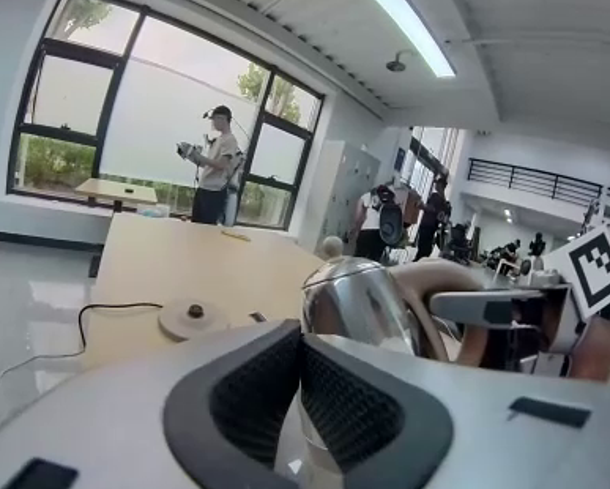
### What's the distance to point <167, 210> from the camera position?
Along the camera's viewing axis, point <167, 210> is 7.9ft out.

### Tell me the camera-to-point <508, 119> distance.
Point <508, 119> sits 7.4ft from the camera.

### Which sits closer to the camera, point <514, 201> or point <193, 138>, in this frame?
Point <514, 201> and point <193, 138> differ in depth, and the closer of them is point <193, 138>.

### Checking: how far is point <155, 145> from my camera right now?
From the lens, point <155, 145> is about 7.1ft away.

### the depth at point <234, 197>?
The camera sees point <234, 197> at a depth of 7.6ft.

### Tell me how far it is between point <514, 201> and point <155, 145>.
The segment joining point <514, 201> and point <155, 145> has a length of 23.9ft.

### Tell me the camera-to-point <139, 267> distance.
The distance between the lens and point <139, 267> is 2.0ft.

